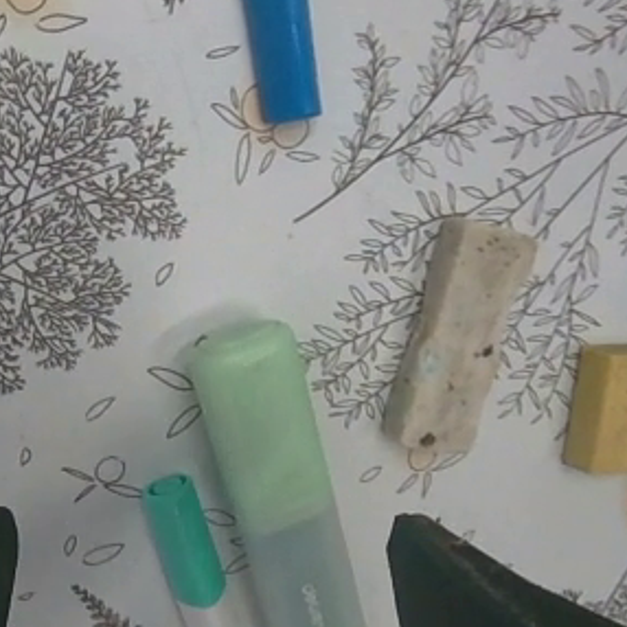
**Question:** will need to grip the green cap at pixel x=248, y=373, how wide is it
In centimetres, please.
**Answer:** 2.3 cm or so.

**Question:** What's the z-distance of the tan eraser at pixel x=481, y=264 from the camera? In centimetres, please.
**Answer:** I'd estimate 19.4 cm.

**Question:** Check the length of the green cap at pixel x=248, y=373. In centimetres, please.
**Answer:** I'd guess 4.6 cm.

**Question:** Can you estimate how wide the tan eraser at pixel x=481, y=264 actually is? In centimetres, please.
**Answer:** About 2.0 cm, judging by the image.

**Question:** Whats the length of the tan eraser at pixel x=481, y=264
In centimetres, please.
**Answer:** Probably 5.2 cm.

